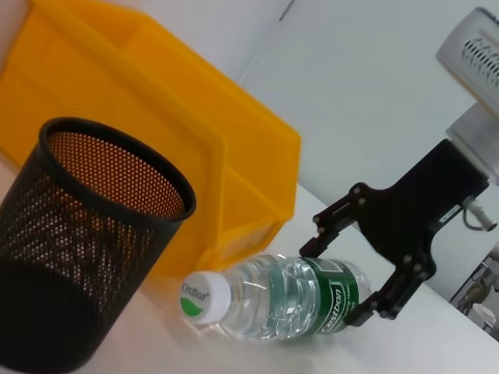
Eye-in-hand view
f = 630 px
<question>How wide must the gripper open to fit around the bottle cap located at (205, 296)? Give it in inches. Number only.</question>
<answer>1.2</answer>
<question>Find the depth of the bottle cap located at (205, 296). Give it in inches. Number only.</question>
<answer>15.2</answer>
